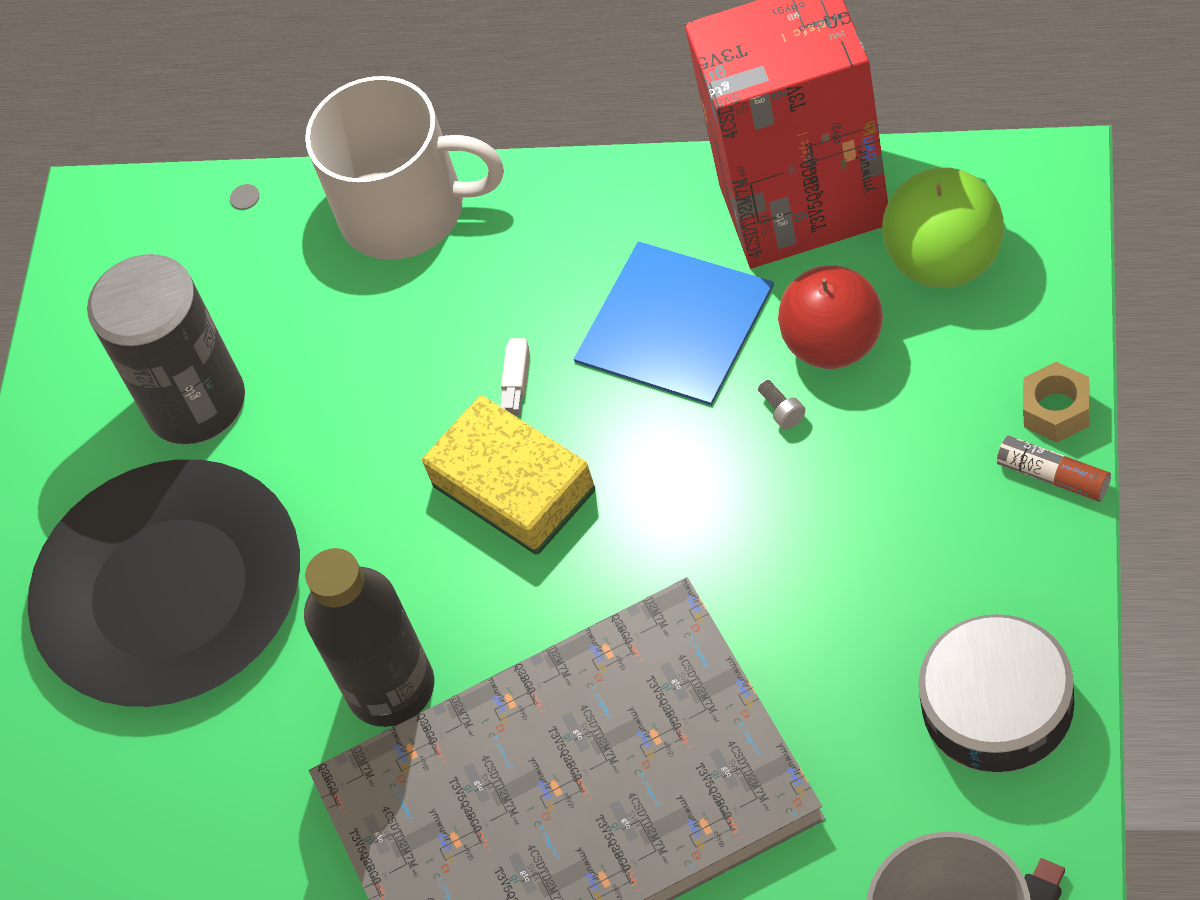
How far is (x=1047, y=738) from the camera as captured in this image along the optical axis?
152.9 centimetres

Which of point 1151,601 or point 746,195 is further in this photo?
point 1151,601

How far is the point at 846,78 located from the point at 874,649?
33.2cm

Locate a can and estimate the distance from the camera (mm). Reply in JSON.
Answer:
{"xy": [996, 693], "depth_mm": 1538}

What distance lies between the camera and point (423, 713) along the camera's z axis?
161.0 cm

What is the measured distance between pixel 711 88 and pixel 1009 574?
0.33 metres

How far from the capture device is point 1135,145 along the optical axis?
2823 mm

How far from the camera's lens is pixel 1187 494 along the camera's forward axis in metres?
2.61

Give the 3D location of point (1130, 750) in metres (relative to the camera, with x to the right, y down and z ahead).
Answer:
(0.472, 0.267, 2.482)

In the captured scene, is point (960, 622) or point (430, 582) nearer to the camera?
point (960, 622)

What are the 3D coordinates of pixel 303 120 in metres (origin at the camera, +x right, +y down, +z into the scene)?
(-0.321, -0.357, 3.024)

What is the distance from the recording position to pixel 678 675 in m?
1.59

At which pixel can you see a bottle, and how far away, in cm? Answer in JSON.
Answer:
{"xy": [366, 639], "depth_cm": 154.7}

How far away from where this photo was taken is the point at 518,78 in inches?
118.27

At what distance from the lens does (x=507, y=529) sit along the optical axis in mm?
1672

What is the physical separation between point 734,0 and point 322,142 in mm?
1296

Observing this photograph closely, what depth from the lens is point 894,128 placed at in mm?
2885

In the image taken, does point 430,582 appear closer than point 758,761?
No

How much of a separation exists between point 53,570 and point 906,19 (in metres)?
1.51
